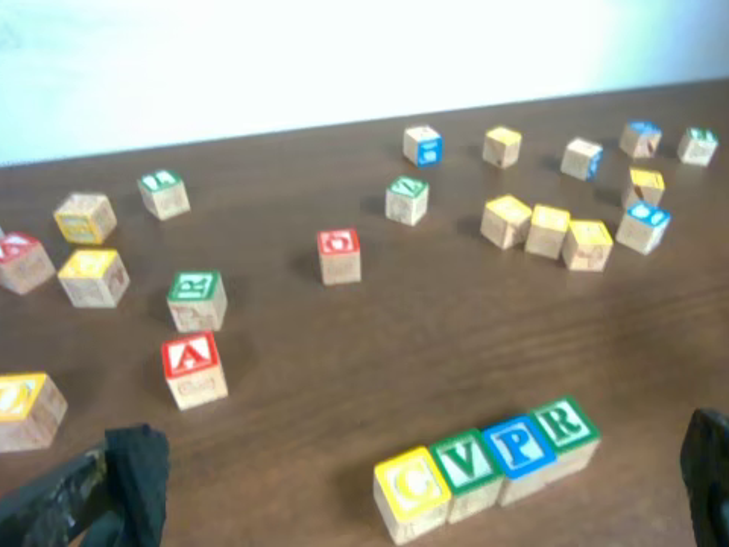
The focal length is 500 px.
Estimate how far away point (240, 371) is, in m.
0.325
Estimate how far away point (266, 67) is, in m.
0.550
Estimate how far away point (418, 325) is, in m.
0.365
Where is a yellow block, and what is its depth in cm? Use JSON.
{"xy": [406, 473], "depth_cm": 24.7}
